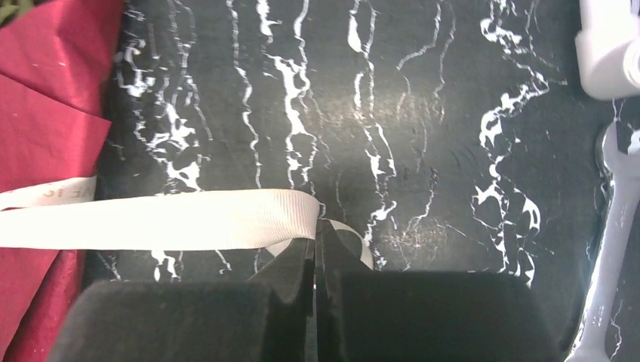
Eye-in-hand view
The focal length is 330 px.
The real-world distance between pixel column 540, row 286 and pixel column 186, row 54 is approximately 0.339 m.
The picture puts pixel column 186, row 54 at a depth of 0.263 m.
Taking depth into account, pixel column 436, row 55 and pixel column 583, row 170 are 0.142 m apart.
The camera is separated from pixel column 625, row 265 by 0.250 m.
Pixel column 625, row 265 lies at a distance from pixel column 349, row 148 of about 0.232 m.
